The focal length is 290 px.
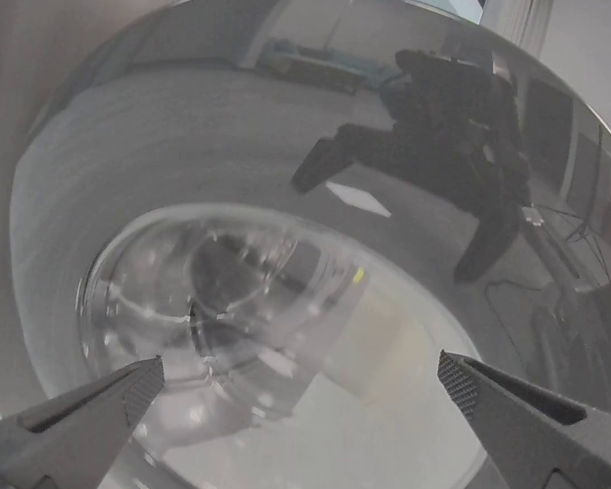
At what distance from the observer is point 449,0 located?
1.197 m

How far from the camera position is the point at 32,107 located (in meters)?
0.147

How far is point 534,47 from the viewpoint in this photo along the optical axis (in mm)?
1540

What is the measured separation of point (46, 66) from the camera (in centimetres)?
13.8

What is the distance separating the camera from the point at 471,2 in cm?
134.3

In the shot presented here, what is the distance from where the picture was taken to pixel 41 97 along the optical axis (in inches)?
5.80

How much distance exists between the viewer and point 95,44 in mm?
149

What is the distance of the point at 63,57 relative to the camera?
0.463 ft
